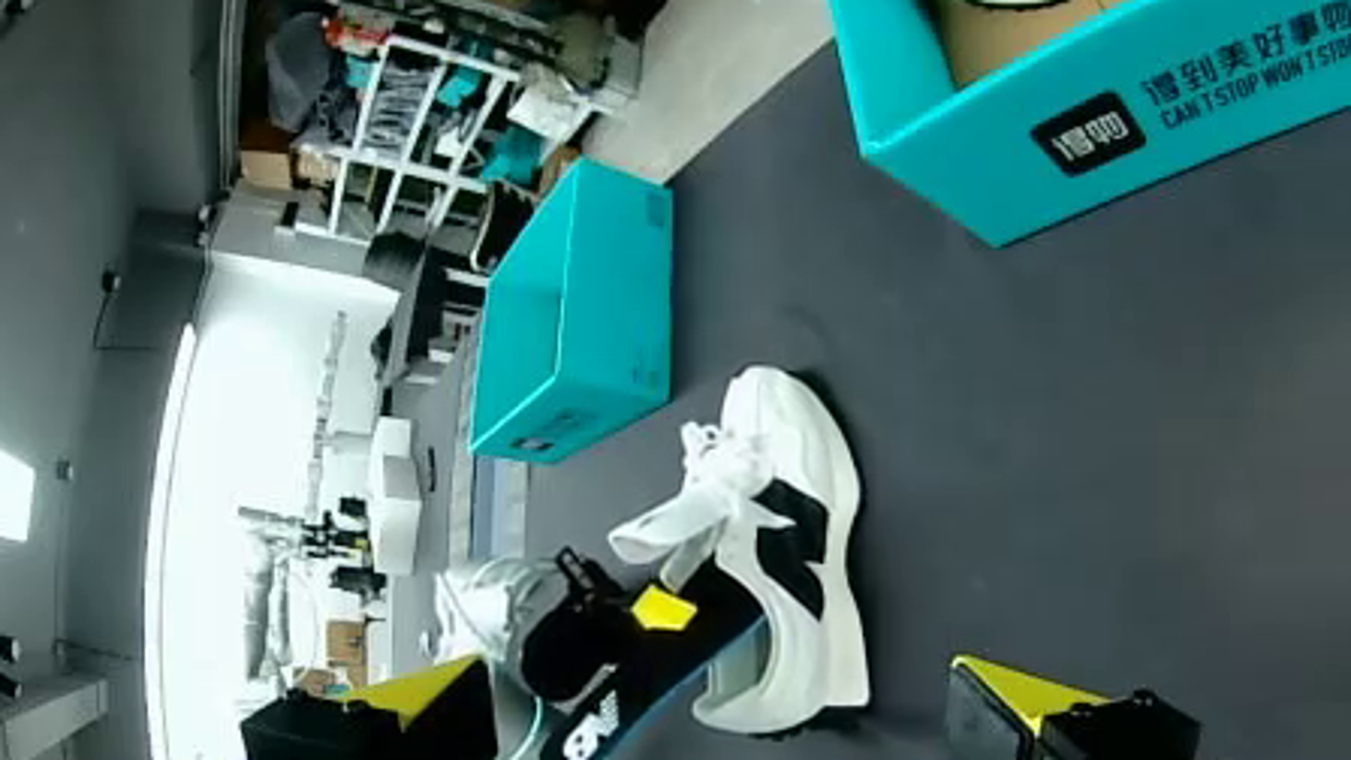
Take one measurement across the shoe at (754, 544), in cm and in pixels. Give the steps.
True span ~ 23.9 cm
Edges: (696, 425), (832, 704)
Span in pixels = sqrt((832 - 696)**2 + (704 - 425)**2) = 310 px
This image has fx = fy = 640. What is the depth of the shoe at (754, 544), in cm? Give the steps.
Distance = focal length * true span / span in pixels = 640 * 23.9 / 310 = 49.3 cm
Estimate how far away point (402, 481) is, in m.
2.100
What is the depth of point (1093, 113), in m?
0.253
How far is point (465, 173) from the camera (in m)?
3.765
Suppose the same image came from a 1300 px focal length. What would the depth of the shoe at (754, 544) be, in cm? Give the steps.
Distance = focal length * true span / span in pixels = 1300 * 23.9 / 310 = 100.2 cm
